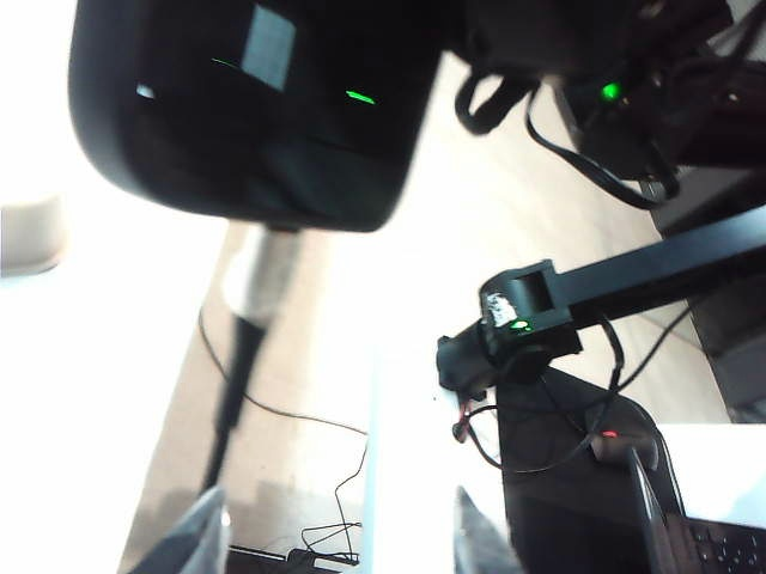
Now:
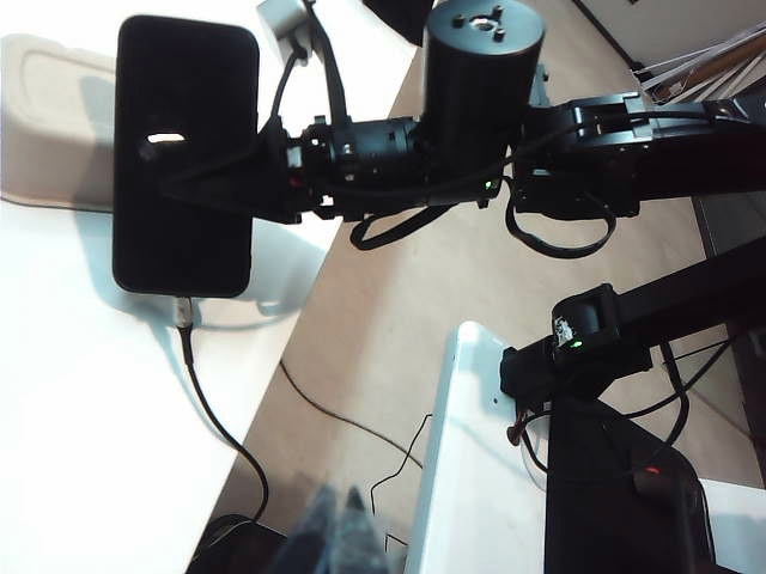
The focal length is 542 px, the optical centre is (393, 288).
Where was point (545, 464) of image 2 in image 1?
[497, 459]
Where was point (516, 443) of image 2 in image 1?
[462, 440]
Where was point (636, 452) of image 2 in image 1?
[590, 416]
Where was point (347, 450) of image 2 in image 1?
[309, 447]
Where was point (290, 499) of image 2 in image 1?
[256, 512]
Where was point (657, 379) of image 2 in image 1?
hidden
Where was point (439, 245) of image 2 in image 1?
hidden
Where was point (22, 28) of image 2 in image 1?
out of view
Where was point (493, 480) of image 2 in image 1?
[442, 489]
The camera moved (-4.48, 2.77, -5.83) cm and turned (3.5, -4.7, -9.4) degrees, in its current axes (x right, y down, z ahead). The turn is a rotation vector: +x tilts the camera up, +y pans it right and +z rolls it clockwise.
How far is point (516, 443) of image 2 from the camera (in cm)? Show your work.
In image 1: (462, 440)
Lens distortion: small
Without the rotation = (462, 440) rotated by (-3.5, 4.7, 9.4) degrees = (480, 492)
Parallax in y = 492 - 443 = 49 px
Pixels from centre = 492 - 288 = 204 px
Depth = (focal length * move down - pixels from centre * move ahead) / parallax = (542 * 2.77 - 204 * (-5.83)) / 49 = (1501.34 - (-1189.32)) / 49 = 2690.66 / 49 = 54.9 cm
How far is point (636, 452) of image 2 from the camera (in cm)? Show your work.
In image 1: (590, 416)
Lens distortion: small
Without the rotation = (590, 416) rotated by (-3.5, 4.7, 9.4) degrees = (618, 492)
Parallax in y = 492 - 452 = 40 px
Pixels from centre = 492 - 288 = 204 px
Depth = (focal length * move down - pixels from centre * move ahead) / parallax = (542 * 2.77 - 204 * (-5.83)) / 40 = (1501.34 - (-1189.32)) / 40 = 2690.66 / 40 = 67.3 cm
